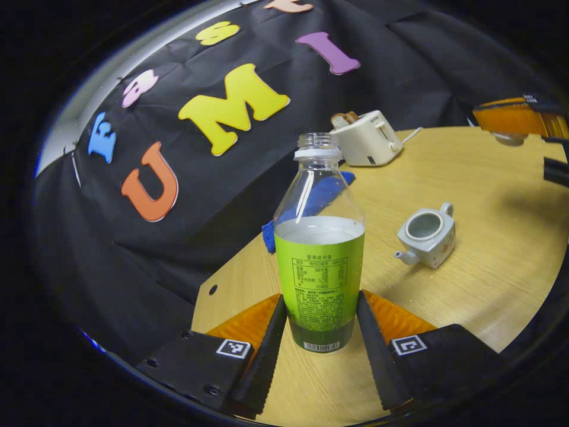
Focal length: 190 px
Input: Give the depth of point (345, 330) relative to the camera. Measure in cm. No need to be exact. Digits only.
Output: 11
Input: How long would a straight line from point (443, 287) to point (193, 137) be (cm)? No need to be exact. Digits only.
Output: 75
Input: Taking point (443, 287) as the reference, how far behind it is point (193, 137) in depth (cm)? No need to be exact. Digits only.
Output: 42
Input: Give the depth of point (313, 246) relative to the camera. Measure in cm. No need to be exact. Digits only.
Output: 10
Input: Looking at this photo, what's the depth of point (300, 293) (cm)? No need to be exact. Digits only.
Output: 11
Input: If you stretched a string from point (325, 200) straight to point (355, 295), how long would it be (cm)? No need to be exact. Digits only.
Output: 8
Input: What's the range from the camera to point (355, 295) (cm)? No need to be exact. Digits only.
Output: 11
Input: Can you measure point (345, 330) to point (313, 246) (cm)? No need to be exact. Digits only.
Output: 8
